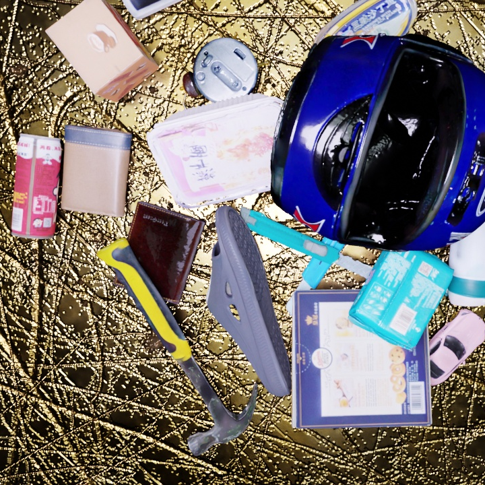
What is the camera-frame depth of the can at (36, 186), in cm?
81.5
